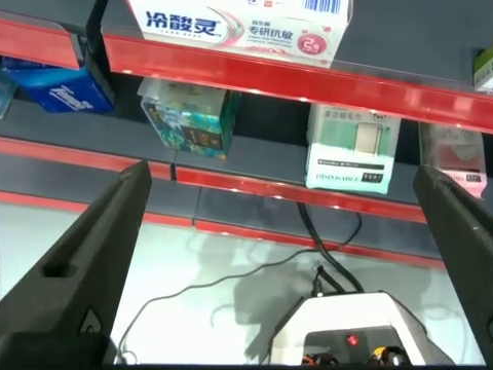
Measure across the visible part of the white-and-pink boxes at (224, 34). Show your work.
Actual size ≈ 19.0 cm
Edges: (142, 34), (343, 34)
Apparent size = 343 − 142 = 201 px
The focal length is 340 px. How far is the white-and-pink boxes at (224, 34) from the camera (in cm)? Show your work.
Distance from the camera = focal length × actual size ÷ apparent size = 340 × 19.0 ÷ 201 = 32.1 cm
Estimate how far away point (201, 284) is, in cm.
115.8
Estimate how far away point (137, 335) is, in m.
1.131
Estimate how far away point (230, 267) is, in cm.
116.8
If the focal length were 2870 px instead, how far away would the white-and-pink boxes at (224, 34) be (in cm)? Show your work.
Distance from the camera = focal length × actual size ÷ apparent size = 2870 × 19.0 ÷ 201 = 271.3 cm
